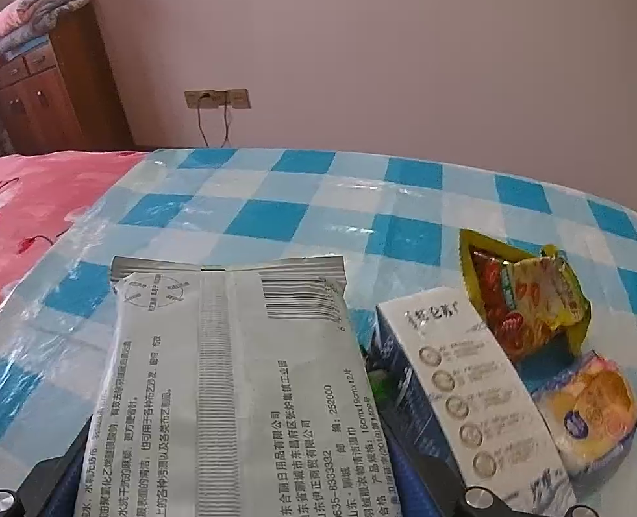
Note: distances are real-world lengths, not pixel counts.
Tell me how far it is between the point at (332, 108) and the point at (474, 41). Close to 23.8 inches.
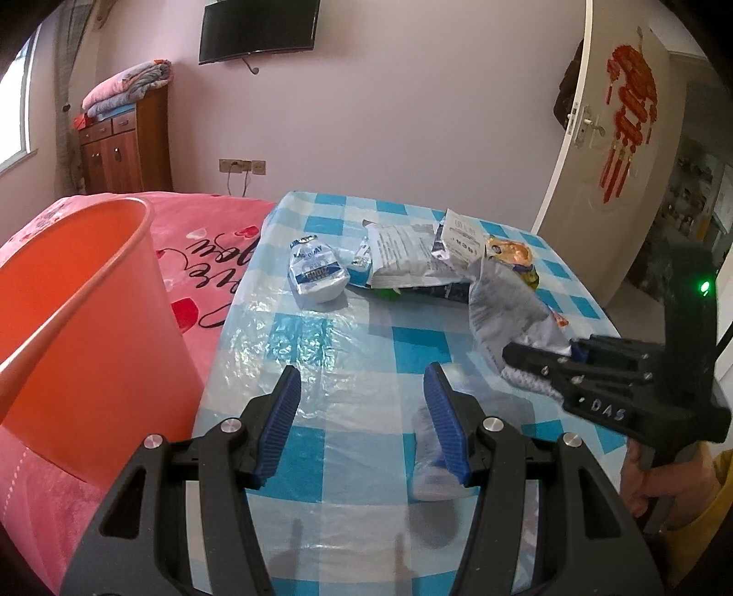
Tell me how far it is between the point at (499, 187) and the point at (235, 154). Close to 62.2 inches.
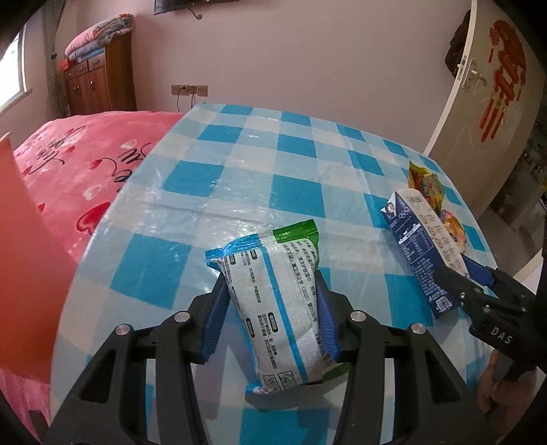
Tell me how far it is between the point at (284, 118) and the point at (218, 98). Close to 50.6 inches.
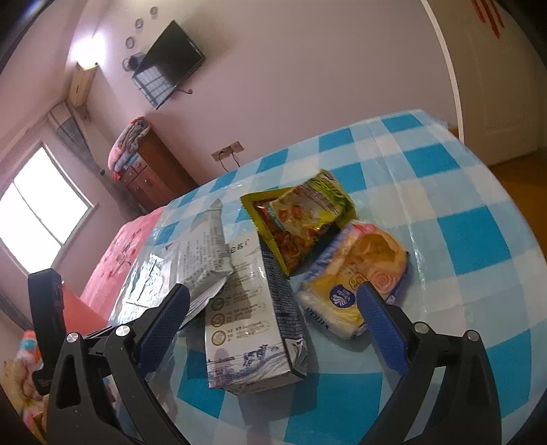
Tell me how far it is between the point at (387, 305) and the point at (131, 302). Close to 14.7 inches.
